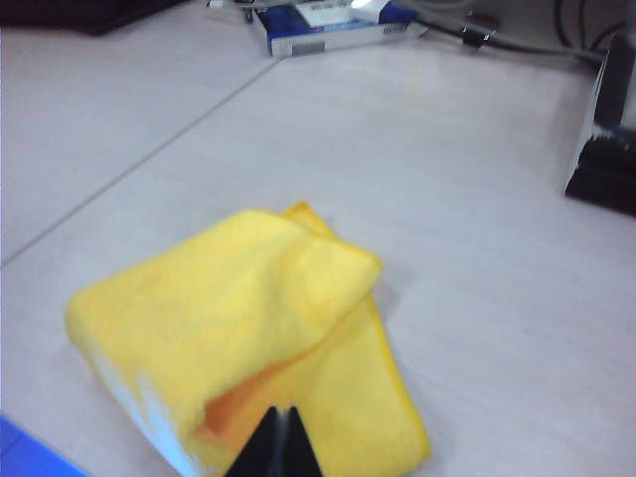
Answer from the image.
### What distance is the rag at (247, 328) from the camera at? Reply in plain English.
Close to 21.0 centimetres.

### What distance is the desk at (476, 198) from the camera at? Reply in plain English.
Close to 35.3 centimetres.

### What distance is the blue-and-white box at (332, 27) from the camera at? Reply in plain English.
Close to 53.2 centimetres.

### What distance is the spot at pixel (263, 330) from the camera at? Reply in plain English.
Close to 21.2 centimetres.

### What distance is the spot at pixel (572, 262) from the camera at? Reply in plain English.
Close to 30.6 centimetres.

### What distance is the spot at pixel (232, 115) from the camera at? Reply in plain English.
Close to 43.8 centimetres.

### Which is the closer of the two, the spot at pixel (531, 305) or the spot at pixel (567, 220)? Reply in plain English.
The spot at pixel (531, 305), by the look of it.

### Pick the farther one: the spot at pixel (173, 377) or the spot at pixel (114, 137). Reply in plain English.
The more distant is the spot at pixel (114, 137).

